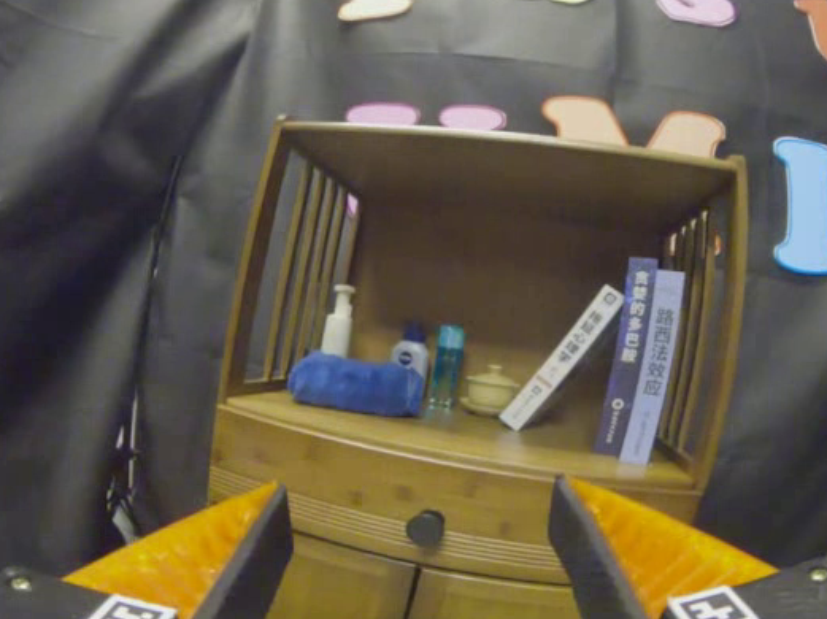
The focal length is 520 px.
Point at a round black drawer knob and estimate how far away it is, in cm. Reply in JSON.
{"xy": [423, 529], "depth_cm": 46.4}
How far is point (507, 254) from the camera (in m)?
0.872
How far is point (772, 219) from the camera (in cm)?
82.5
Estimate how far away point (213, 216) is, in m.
0.924
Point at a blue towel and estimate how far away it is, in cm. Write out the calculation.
Position in the image: (367, 386)
Edges: (289, 375), (421, 393)
Size in the image = sqrt((421 - 289)^2 + (393 - 375)^2) = 133 px
True size: about 17.0 cm
Depth = focal length * true size / size in the image = 520 * 17.0 / 133 = 66.5 cm
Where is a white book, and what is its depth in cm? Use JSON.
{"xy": [599, 315], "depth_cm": 64.5}
